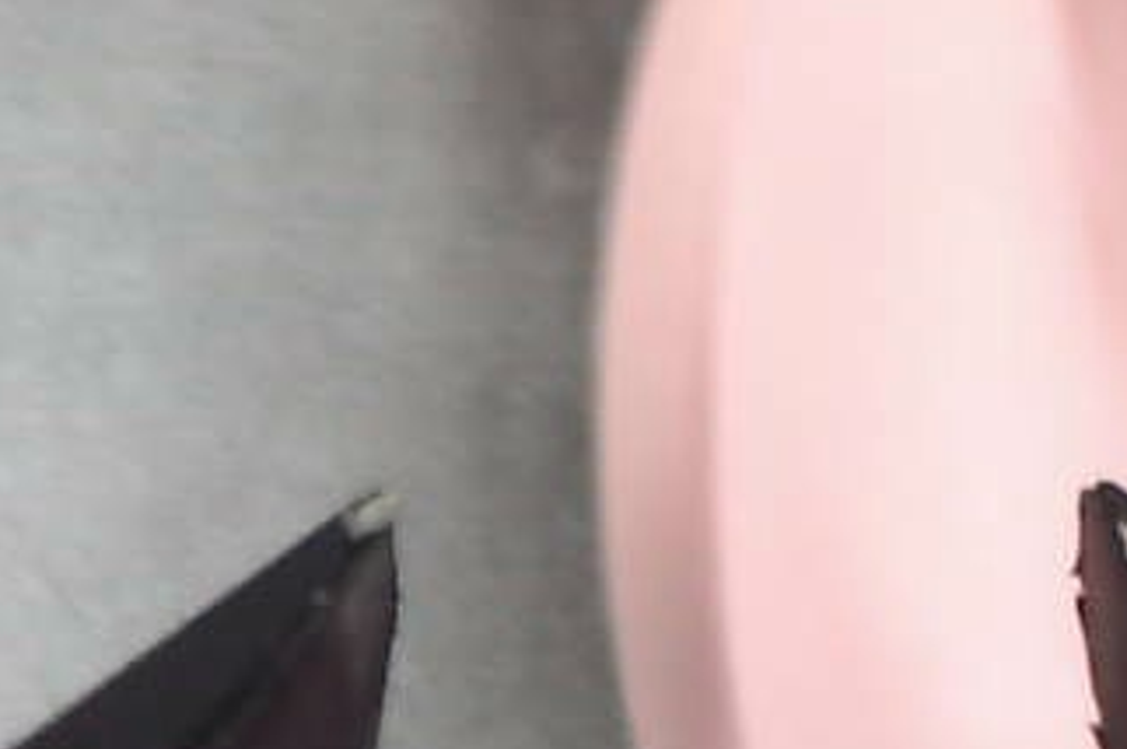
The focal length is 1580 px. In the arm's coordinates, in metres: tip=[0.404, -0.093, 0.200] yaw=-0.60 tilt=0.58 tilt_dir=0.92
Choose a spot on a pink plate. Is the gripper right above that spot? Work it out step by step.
Pink plate: at (985, 211)
Spot straight below the gripper: (746, 535)
Gap right in the picture ~ 0.040 m
Gap up in the picture ~ 0.047 m
Picture right, in the arm's axes = (cos(yaw), sin(yaw)) = (cos(-0.60), sin(-0.60)) = (0.825, -0.565)
Picture up, in the arm's axes = (-sin(yaw), cos(yaw)) = (0.565, 0.825)
Move = gap right * picture right + gap up * picture up = 0.040 * (0.825, -0.565) + 0.047 * (0.565, 0.825) = (0.060, 0.016) m
Target = tip + move = (0.404, -0.093) + (0.060, 0.016) = (0.464, -0.077) m
Distance to move = sqrt(0.060**2 + 0.016**2) = 0.062 m
Lined up (within 0.02 m)? 0.062 >= 0.02, so no
